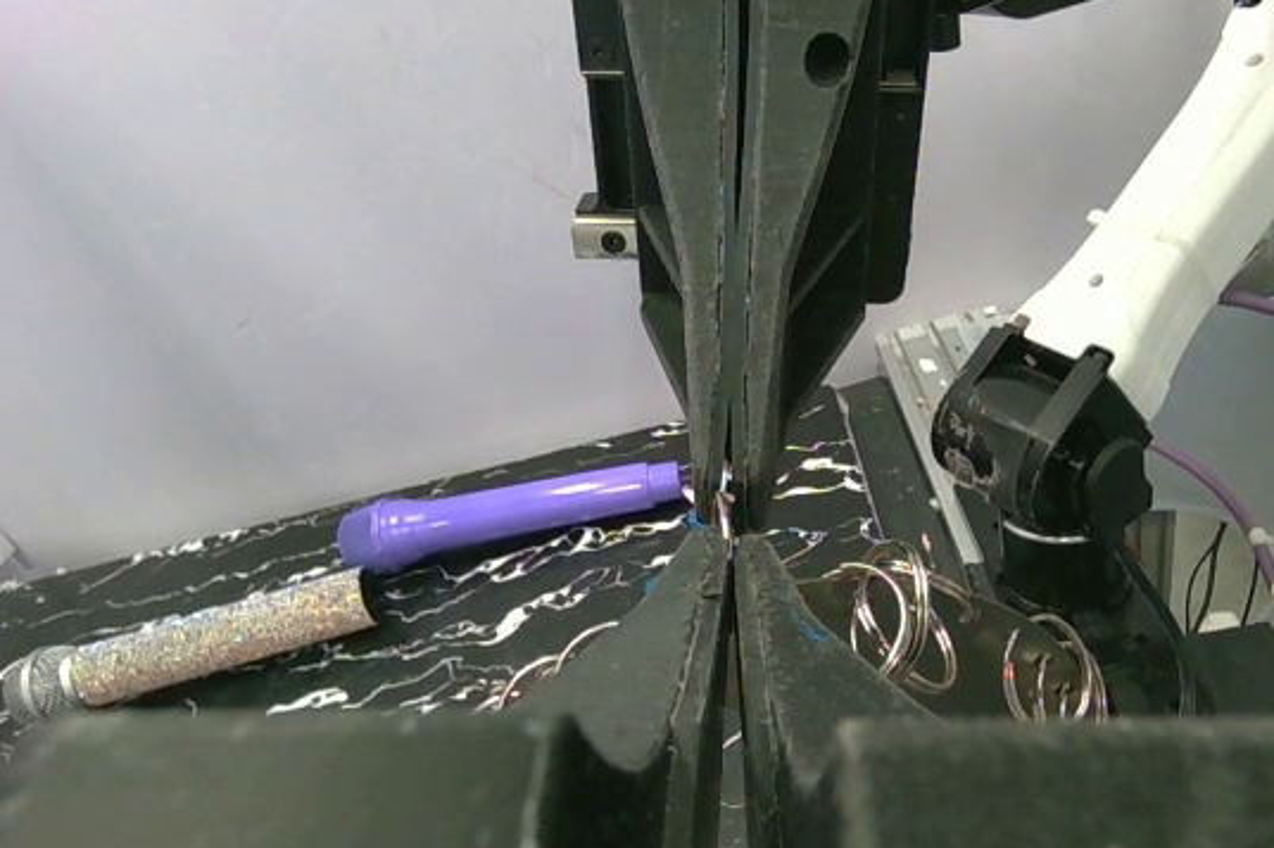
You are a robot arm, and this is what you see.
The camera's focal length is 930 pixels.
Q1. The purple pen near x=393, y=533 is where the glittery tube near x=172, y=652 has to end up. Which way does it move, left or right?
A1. Right.

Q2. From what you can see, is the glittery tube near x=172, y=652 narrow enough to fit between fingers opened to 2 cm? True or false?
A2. False.

